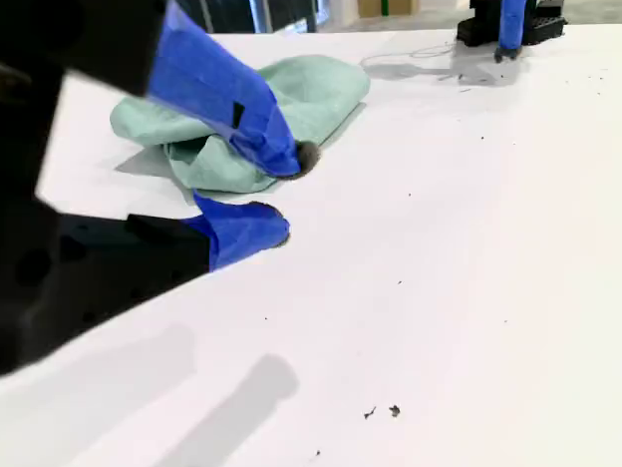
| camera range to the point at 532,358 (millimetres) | 139 |
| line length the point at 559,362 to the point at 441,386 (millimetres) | 39 |
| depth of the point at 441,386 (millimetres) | 135 |
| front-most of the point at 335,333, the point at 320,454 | point at 320,454 |
